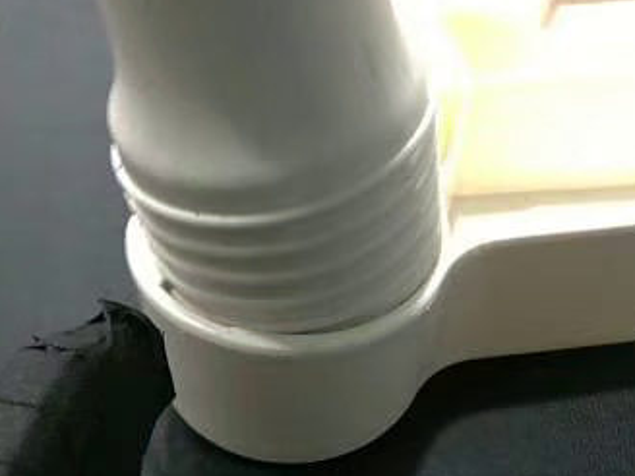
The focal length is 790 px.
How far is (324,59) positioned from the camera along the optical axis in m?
0.091

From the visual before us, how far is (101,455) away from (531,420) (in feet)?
0.324

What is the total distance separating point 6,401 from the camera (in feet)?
0.245

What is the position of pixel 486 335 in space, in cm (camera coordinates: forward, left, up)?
(15.1, -3.3, -1.9)

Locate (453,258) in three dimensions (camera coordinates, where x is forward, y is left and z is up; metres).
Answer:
(0.125, -0.022, -0.003)

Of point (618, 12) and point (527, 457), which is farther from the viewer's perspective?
point (618, 12)

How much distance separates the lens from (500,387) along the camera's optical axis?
161 millimetres

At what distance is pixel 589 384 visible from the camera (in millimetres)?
161

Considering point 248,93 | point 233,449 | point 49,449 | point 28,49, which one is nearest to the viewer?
point 49,449

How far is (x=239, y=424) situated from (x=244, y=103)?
0.065 meters

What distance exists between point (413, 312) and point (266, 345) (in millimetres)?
24

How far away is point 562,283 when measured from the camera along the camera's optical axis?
0.135 metres

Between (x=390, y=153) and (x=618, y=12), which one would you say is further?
(x=618, y=12)

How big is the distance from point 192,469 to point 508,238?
7.4 cm

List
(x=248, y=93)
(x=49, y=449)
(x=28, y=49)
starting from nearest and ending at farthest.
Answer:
(x=49, y=449) < (x=248, y=93) < (x=28, y=49)

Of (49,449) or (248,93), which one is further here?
(248,93)

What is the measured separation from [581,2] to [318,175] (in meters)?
0.215

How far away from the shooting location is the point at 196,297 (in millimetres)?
117

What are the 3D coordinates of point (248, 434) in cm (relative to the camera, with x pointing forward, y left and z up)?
(13.8, 1.2, -3.5)

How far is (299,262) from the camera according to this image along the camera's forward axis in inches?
4.18

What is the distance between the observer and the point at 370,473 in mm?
148

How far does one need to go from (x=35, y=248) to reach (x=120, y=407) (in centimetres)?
11.8

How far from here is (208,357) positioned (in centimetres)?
12.4
